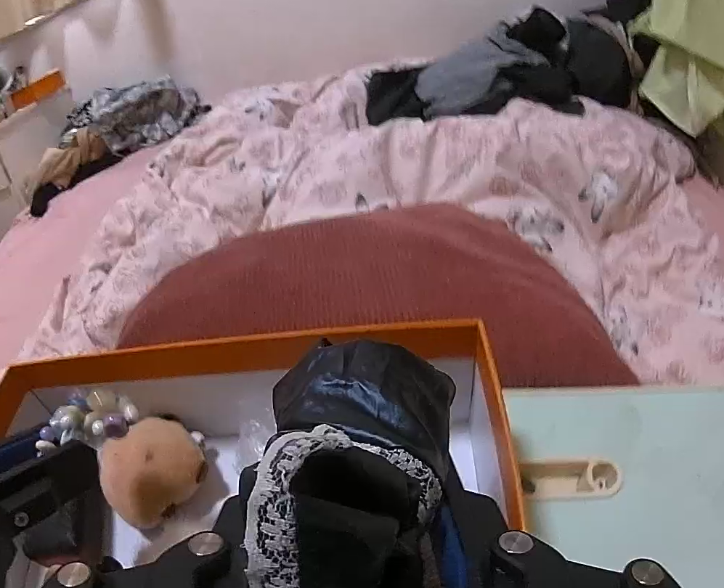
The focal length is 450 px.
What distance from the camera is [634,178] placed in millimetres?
510

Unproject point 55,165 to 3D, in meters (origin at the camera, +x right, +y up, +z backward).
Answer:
(-0.880, 0.400, -1.031)

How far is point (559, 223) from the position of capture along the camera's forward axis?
1.672 ft

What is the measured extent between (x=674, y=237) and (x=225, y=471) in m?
0.556

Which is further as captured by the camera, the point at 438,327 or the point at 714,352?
the point at 714,352

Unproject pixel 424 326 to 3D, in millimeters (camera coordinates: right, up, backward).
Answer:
(23, -12, -164)

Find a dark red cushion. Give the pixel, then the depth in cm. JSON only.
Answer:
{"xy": [359, 281], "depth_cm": 26.5}

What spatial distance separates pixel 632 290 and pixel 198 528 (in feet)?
1.585

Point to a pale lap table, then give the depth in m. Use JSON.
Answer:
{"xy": [686, 484], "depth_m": 0.150}

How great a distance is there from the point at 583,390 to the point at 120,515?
0.763 ft

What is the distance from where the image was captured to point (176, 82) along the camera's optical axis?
114.6cm

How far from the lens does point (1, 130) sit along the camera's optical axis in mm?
924

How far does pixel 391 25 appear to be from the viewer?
1.051 m

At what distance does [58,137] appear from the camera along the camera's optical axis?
116.2 cm

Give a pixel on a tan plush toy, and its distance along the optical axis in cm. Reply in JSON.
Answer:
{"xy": [152, 466], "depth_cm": 17.2}

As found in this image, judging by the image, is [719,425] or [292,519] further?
[719,425]

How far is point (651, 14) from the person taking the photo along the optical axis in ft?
1.930

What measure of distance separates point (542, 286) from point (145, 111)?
1233 millimetres

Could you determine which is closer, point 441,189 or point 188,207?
point 441,189

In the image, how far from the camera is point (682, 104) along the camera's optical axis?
64.8cm
